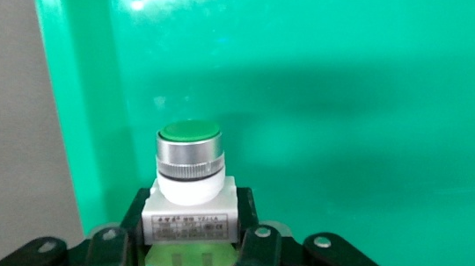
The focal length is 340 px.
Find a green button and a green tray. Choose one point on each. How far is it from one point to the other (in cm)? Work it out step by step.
Green button: at (188, 131), depth ≈ 13.9 cm
Green tray: at (313, 15), depth ≈ 17.6 cm
Gap across the image ≈ 8.3 cm
Depth gap = 17.6 - 13.9 = 3.7 cm
Straight-line distance = sqrt(gap across the image^2 + depth gap^2) = sqrt(8.3^2 + 3.7^2) = 9.1 cm
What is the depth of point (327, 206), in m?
0.196
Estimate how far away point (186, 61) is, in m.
0.183
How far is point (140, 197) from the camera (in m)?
0.148
